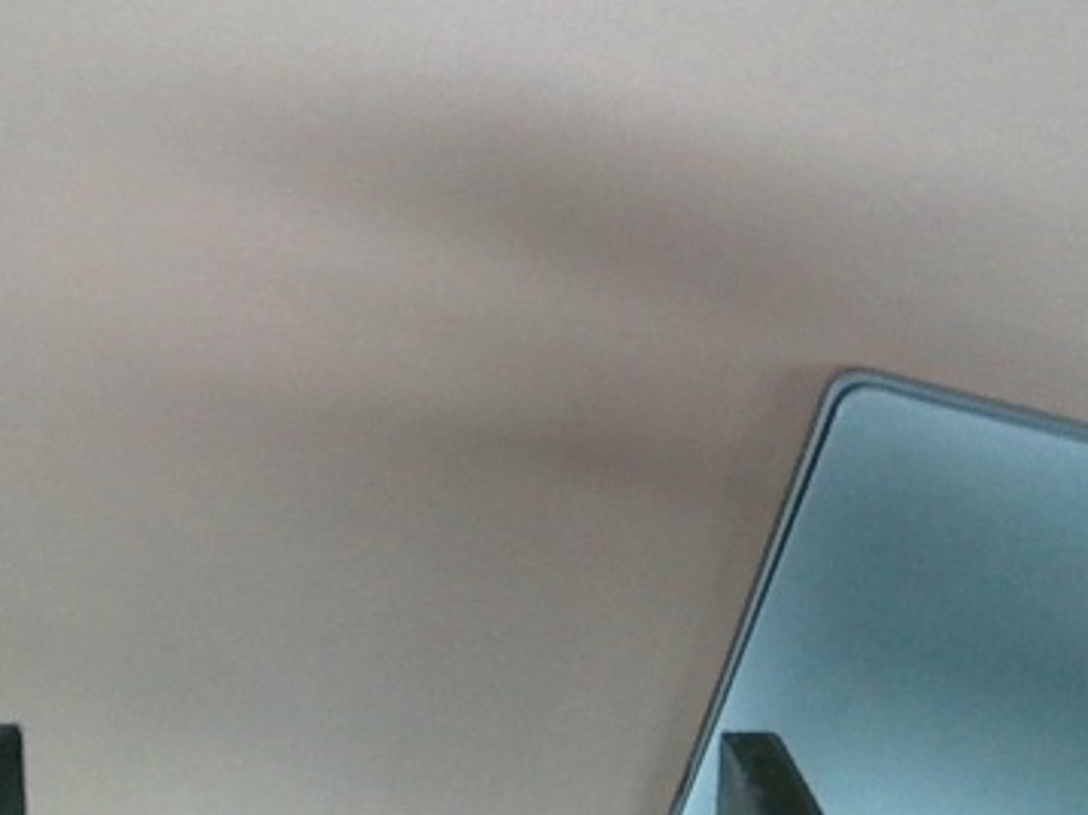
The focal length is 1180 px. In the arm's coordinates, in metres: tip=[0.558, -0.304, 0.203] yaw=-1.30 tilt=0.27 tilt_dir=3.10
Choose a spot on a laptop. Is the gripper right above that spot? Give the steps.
Laptop: pixel (1080, 676)
Where the gripper would land: (472, 283)
Offset right in the picture: about 0.195 m
Offset up in the picture: about -0.128 m
Picture right, in the arm's axes = (cos(yaw), sin(yaw)) = (cos(-1.30), sin(-1.30)) = (0.267, -0.964)
Picture up, in the arm's axes = (-sin(yaw), cos(yaw)) = (0.964, 0.267)
Move = offset right * picture right + offset up * picture up = 0.195 * (0.267, -0.964) + (-0.128) * (0.964, 0.267) = (-0.071, -0.222) m
Goal = tip + move = (0.558, -0.304) + (-0.071, -0.222) = (0.487, -0.526) m
Distance to move = sqrt((-0.071)^2 + (-0.222)^2) = 0.233 m
Lined up (within 0.02 m)? 0.233 >= 0.02, so no
